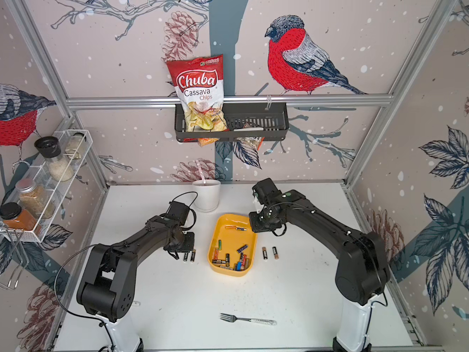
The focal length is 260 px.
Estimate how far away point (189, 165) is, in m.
1.222
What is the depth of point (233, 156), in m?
1.194
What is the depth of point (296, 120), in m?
1.057
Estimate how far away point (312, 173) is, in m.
1.251
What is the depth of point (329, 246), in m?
0.567
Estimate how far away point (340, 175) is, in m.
1.258
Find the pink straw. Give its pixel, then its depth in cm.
(201, 174), 110.0 cm
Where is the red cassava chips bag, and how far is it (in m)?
(202, 100), 0.860 m
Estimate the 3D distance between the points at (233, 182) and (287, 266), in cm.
49.8
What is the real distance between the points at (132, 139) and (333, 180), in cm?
97.6
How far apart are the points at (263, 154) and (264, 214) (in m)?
0.492
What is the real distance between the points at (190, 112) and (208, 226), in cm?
45.8
